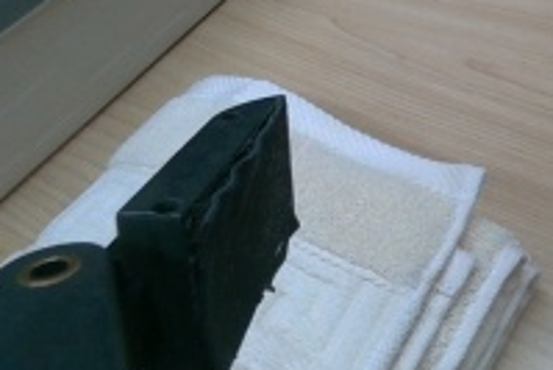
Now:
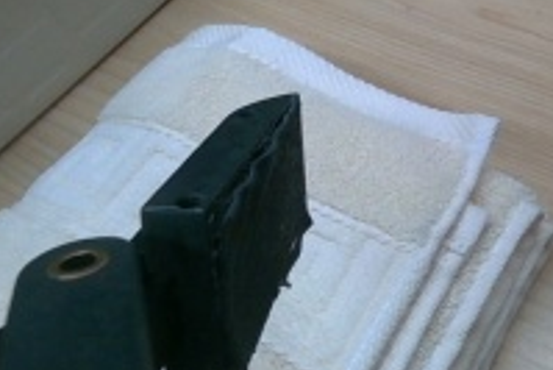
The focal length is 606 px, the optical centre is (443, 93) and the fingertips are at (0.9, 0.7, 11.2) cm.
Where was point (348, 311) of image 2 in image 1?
[346, 350]
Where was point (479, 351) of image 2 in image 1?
out of view
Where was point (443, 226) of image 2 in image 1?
[433, 270]
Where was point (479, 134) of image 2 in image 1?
[467, 184]
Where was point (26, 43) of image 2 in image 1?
[39, 90]
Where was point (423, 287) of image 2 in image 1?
[415, 328]
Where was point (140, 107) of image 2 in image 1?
[150, 155]
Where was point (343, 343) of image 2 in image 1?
out of view
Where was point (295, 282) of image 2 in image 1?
[296, 322]
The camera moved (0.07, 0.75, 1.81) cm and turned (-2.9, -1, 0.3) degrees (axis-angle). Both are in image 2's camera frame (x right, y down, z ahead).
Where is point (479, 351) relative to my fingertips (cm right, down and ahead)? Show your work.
Same point in image 1: out of view, so can't triangulate
Estimated depth ≈ 17.9 cm
Right of the camera = (x − centre x) × depth / focal length = (479 − 443) × 17.9 / 606 = 1.1 cm
Down from the camera = (y − centre y) × depth / focal length = (351 − 93) × 17.9 / 606 = 7.6 cm
From the fingertips = (right, down, depth) − fingertips = (1.1, 7.6, 17.9) − (0.9, 0.7, 11.2) = (0.2, 6.9, 6.7) cm
If I closed now, would that point be between the fingertips? no
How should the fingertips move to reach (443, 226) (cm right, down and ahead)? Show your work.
Same point in image 1: (433, 270)
Lens distortion: small
Without the rotation = (433, 270) rotated by (2.9, 1, -0.3) degrees = (444, 237)
Shift in y = 237 − 226 = 11 px
Pixels from centre = 237 − 93 = 144 px
Depth = (focal length × move down − pixels from centre × move ahead) / shift = (606 × 0.75 − 144 × 1.81) / 11 = (454.5 − 260.64) / 11 = 193.86 / 11 = 17.6 cm
Right of the camera = (x − centre x) × depth / focal length = (443 − 443) × 17.6 / 606 = 0.0 cm
Down from the camera = (y − centre y) × depth / focal length = (226 − 93) × 17.6 / 606 = 3.9 cm
From the fingertips = (right, down, depth) − fingertips = (0.0, 3.9, 17.6) − (0.9, 0.7, 11.2) = (-0.9, 3.2, 6.4) cm
If I closed now, would that point be between the fingertips? no
